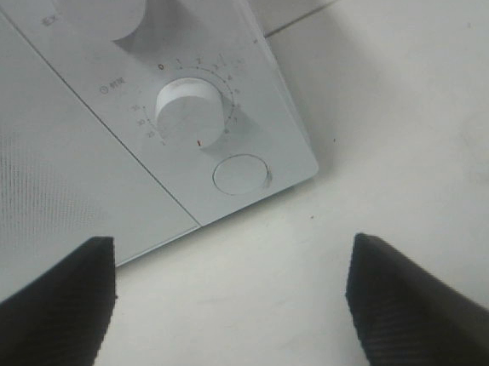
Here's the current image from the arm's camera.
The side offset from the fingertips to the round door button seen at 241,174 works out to 0.4 inches right.
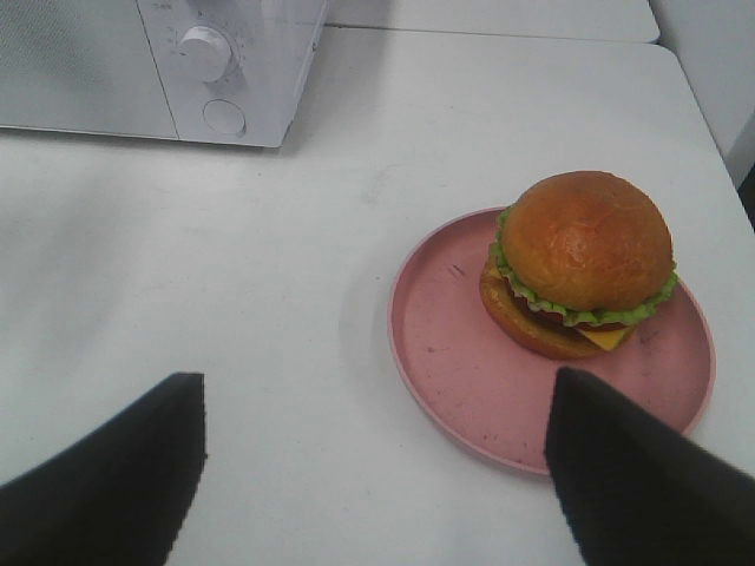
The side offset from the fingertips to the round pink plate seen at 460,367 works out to 2.4 inches right.
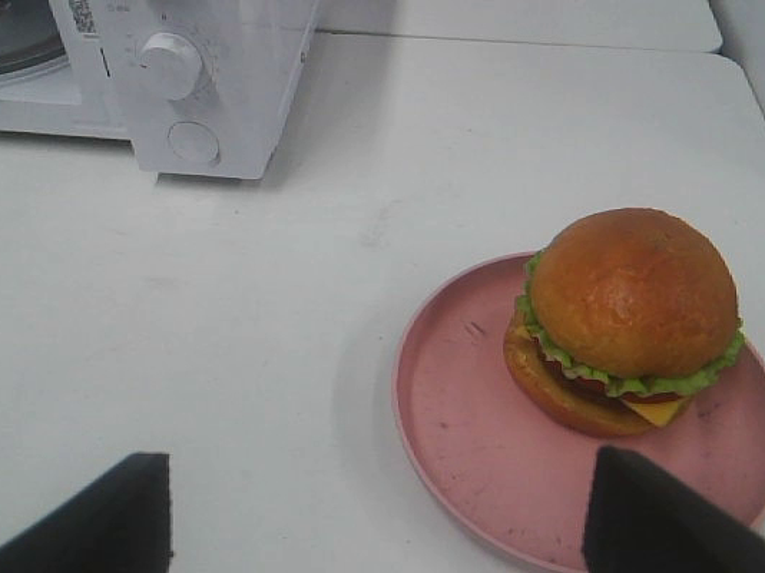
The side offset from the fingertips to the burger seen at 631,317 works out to 4.9 inches right.
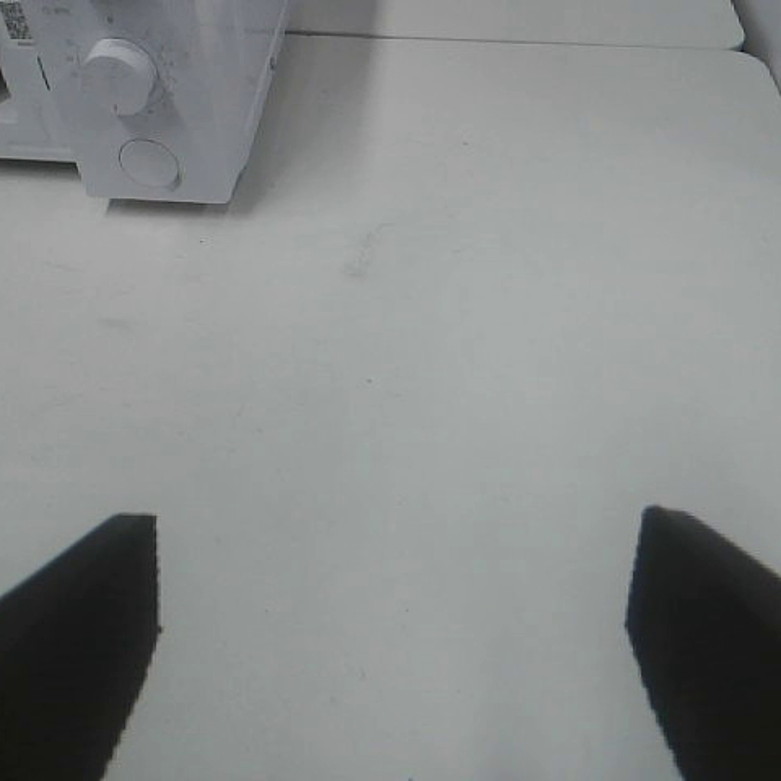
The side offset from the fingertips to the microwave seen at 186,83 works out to 4.3 inches left.
